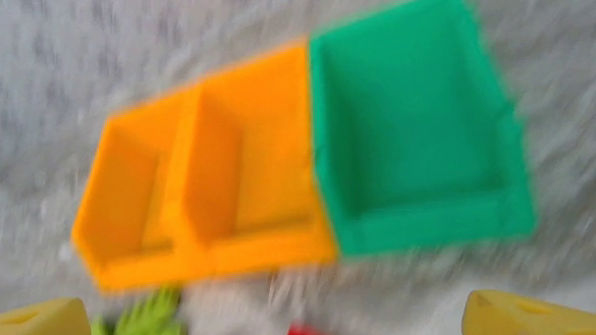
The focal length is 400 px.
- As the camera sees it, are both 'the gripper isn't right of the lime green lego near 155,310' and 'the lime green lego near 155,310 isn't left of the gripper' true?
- no
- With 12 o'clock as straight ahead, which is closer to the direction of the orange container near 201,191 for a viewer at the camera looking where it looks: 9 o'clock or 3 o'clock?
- 9 o'clock
